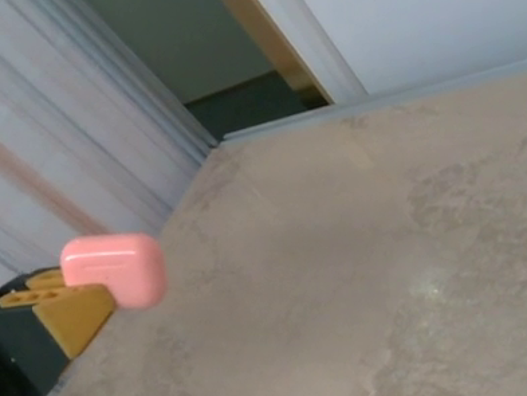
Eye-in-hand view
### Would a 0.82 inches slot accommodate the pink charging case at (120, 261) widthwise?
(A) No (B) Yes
(A)

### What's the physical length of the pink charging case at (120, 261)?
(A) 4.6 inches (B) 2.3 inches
(B)

